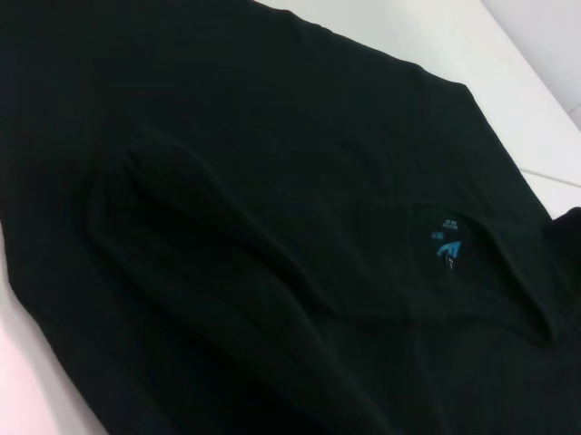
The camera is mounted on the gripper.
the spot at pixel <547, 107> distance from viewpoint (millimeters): 824
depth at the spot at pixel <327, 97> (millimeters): 424
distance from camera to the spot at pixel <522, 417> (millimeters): 325
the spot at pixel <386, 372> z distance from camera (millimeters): 277
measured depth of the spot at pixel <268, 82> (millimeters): 384
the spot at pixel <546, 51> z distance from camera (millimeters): 922
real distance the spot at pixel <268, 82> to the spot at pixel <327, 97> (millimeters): 59
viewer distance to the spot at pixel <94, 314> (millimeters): 204
